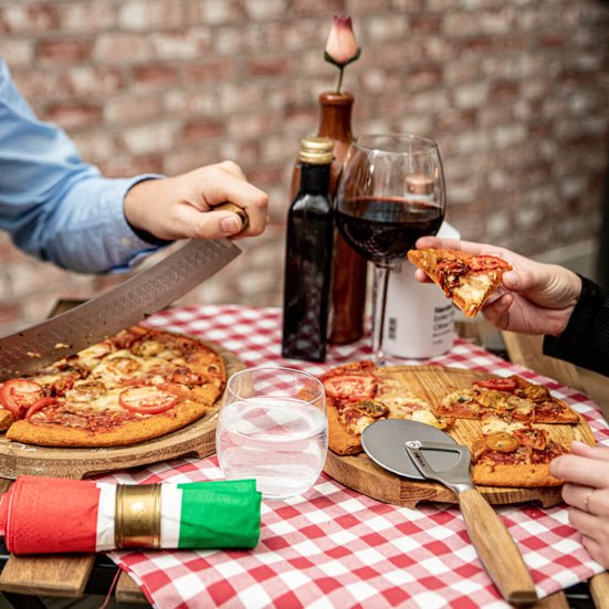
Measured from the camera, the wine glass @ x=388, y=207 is 1.27 m away.
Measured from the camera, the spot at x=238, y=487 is 1.00 m away.
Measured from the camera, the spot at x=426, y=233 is 1.27 m away.
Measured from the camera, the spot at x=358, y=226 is 1.26 m away.
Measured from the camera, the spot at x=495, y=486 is 1.06 m away.
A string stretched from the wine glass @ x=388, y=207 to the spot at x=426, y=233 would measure 0.04 m.
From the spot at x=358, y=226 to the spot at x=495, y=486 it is 0.32 m.
